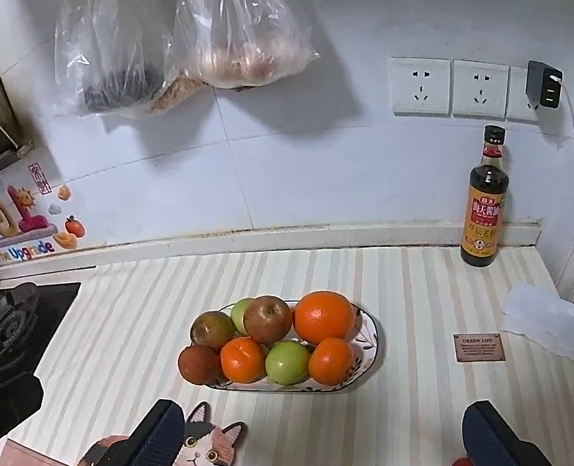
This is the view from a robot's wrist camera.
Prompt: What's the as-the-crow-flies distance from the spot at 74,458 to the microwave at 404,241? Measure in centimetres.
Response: not in the image

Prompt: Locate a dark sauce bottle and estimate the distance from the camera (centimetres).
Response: 485,202, 48.8 cm

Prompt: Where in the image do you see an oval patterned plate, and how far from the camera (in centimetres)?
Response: 374,342, 45.5 cm

